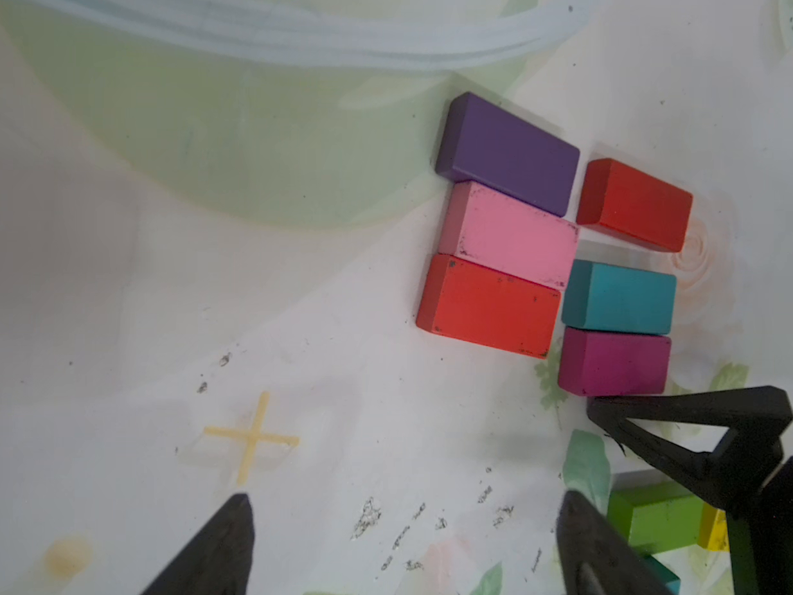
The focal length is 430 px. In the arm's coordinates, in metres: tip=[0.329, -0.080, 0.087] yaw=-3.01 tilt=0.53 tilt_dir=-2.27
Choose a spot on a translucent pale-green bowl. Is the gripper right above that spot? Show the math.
Translucent pale-green bowl: at (274, 36)
Spot straight below the gripper: (330, 390)
Error right in the image ~ -0.015 m
Error up in the image ~ 0.120 m
Image right, in the arm's axes = (cos(yaw), sin(yaw)) = (cos(-3.01), sin(-3.01)) = (-0.991, -0.131)
Image up, in the arm's axes = (-sin(yaw), cos(yaw)) = (0.131, -0.991)
Move = error right * image right + error up * image up = -0.015 * (-0.991, -0.131) + 0.120 * (0.131, -0.991) = (0.031, -0.117) m
New position = tip + move = (0.329, -0.080) + (0.031, -0.117) = (0.360, -0.197) m
Distance to move = sqrt(0.031**2 + (-0.117)**2) = 0.121 m
Lined up (within 0.02 m)? 0.121 >= 0.02, so no
